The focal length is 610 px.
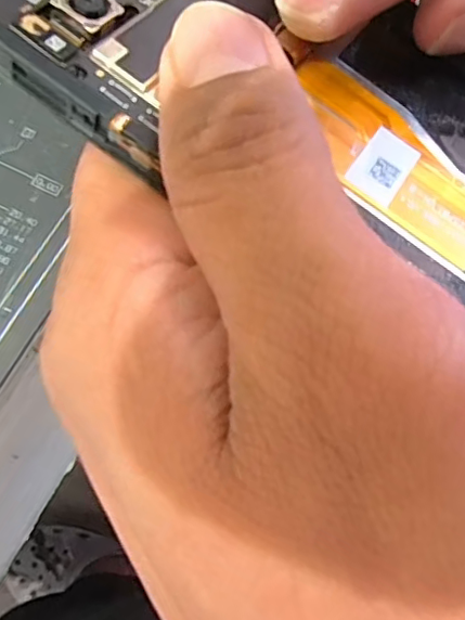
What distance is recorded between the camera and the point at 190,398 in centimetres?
7.2

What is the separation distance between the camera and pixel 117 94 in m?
0.098

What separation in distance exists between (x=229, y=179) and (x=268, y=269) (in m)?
0.013

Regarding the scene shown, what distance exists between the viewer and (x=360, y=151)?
0.110 m

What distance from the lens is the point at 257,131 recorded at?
75 millimetres

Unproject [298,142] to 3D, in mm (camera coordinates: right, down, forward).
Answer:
(9, -22, 76)

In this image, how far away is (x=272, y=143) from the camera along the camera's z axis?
0.244 ft

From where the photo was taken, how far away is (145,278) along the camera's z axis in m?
0.083

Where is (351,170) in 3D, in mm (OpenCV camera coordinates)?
(23, -26, 108)

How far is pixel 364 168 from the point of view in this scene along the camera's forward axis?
0.109m

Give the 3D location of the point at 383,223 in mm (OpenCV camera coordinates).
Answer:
(28, -16, 106)

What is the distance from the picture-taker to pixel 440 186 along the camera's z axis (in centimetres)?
11.1

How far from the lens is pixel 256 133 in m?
0.075
